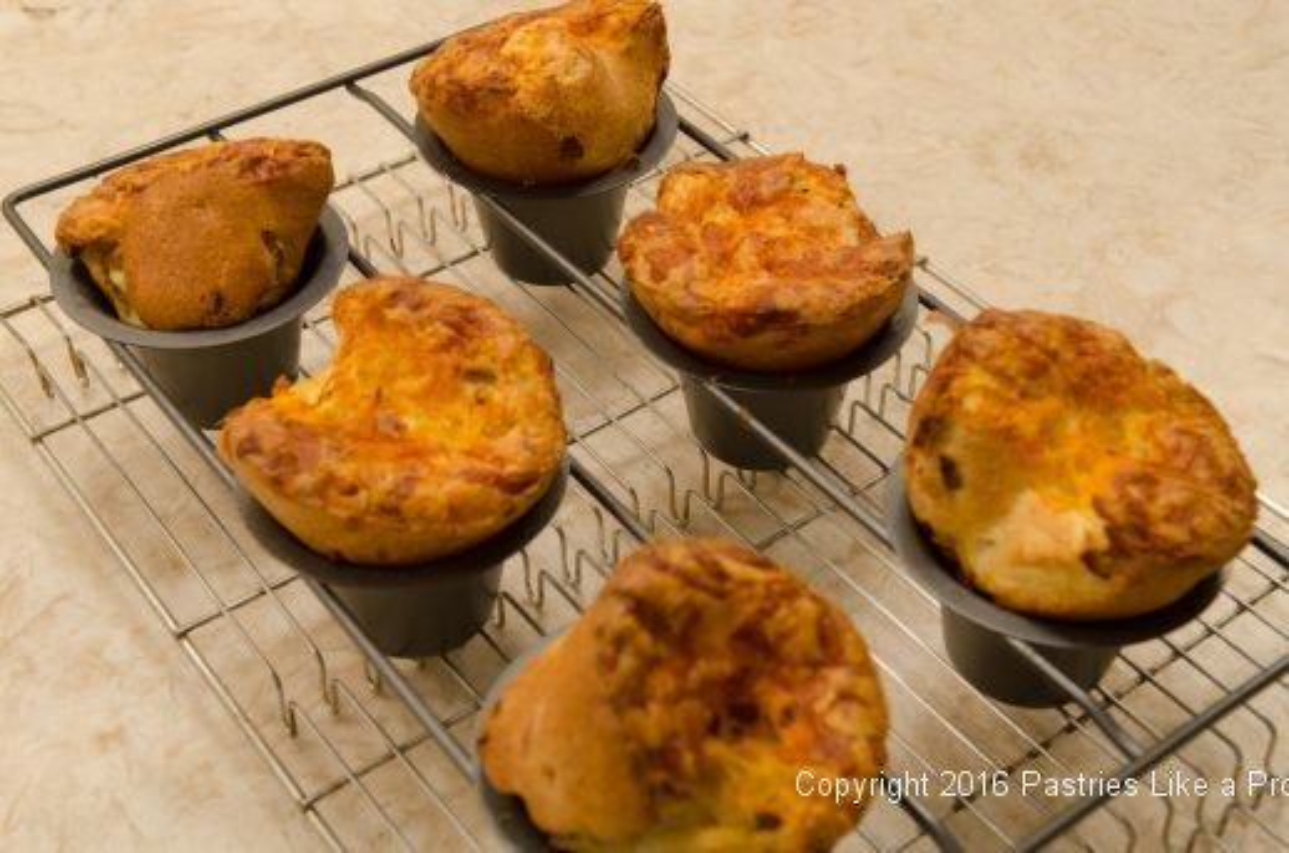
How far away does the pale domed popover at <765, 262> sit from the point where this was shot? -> 800 millimetres
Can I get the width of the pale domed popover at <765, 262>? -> 86 millimetres
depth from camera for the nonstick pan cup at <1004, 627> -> 702 millimetres
